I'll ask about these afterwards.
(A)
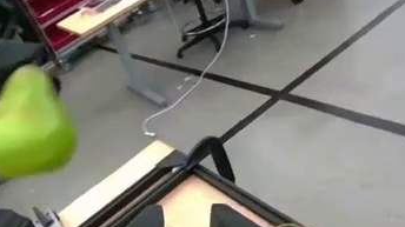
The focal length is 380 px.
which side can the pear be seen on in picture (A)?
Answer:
left
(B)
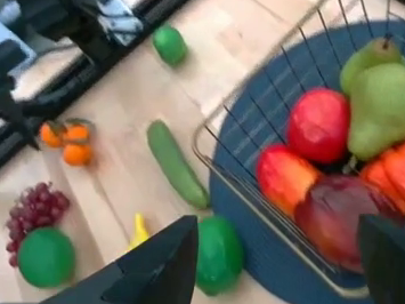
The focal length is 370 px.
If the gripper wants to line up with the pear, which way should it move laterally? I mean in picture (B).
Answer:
right
